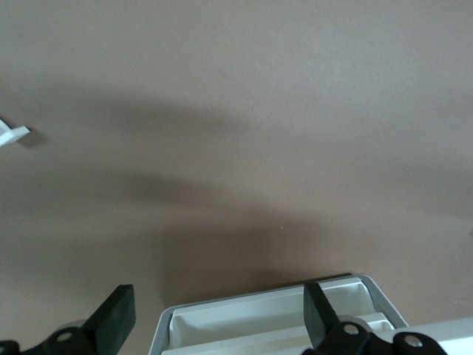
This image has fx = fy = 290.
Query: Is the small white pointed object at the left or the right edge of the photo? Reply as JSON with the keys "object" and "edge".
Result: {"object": "small white pointed object", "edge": "left"}
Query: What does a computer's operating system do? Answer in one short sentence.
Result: It manages the computer's hardware and lets other programs run on it.
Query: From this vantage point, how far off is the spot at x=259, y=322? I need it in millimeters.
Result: 376 mm
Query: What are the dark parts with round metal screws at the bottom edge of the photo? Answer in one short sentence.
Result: They are the black fingers of the gripper.
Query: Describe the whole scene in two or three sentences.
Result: A plain, beige-grey surface fills most of the view, with soft shadows across it. At the bottom is a pale, open, container-like object with a grey rim, along with black gripper fingers. A small white piece of something pokes in at the left edge.
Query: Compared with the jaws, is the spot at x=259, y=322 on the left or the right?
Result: Right
